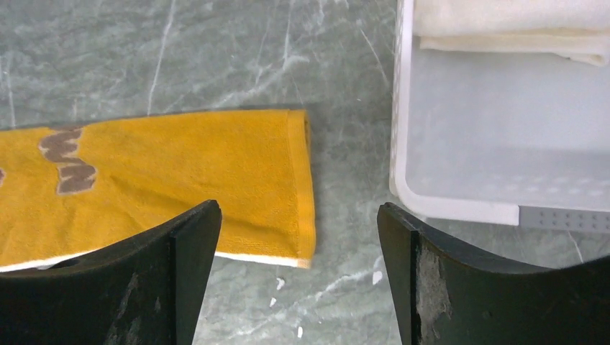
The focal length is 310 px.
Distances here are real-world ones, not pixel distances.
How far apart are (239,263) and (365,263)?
103 millimetres

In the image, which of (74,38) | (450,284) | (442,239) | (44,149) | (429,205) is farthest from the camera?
(74,38)

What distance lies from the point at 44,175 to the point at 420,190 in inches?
12.85

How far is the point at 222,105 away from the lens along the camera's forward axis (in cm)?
27.6

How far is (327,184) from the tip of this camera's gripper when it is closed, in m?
0.111

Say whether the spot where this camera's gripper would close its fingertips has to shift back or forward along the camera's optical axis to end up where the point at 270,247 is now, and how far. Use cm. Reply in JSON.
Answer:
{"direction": "forward", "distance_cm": 9.1}

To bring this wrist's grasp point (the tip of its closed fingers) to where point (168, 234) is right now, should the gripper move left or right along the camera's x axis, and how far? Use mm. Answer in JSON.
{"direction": "left", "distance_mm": 39}

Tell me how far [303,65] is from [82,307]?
24.7cm

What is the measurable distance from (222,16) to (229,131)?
0.113 meters

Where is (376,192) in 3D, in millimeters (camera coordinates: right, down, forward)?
(53, 17, 254)

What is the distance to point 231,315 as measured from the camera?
25.4 centimetres

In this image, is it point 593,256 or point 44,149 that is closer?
point 593,256

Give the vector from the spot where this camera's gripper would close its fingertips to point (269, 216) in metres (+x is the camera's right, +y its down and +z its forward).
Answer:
(-0.027, 0.018, 0.101)

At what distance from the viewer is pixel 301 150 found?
253 millimetres

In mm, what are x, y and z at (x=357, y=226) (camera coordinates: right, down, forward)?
(38, 45, 252)

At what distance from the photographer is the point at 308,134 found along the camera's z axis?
0.860ft

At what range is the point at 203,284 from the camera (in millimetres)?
127

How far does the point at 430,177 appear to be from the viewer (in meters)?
0.248

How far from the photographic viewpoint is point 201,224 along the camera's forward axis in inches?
4.87

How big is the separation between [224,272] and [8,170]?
0.715 feet

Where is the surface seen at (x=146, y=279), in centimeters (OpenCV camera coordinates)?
(-4.4, 2.9, 8.3)

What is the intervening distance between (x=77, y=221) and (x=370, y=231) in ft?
0.814

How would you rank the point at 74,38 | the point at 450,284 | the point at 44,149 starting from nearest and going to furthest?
the point at 450,284 → the point at 44,149 → the point at 74,38

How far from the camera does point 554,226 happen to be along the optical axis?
0.525ft

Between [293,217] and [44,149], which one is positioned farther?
[44,149]

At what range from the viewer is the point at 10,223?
0.276 meters

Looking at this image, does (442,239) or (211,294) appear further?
(211,294)
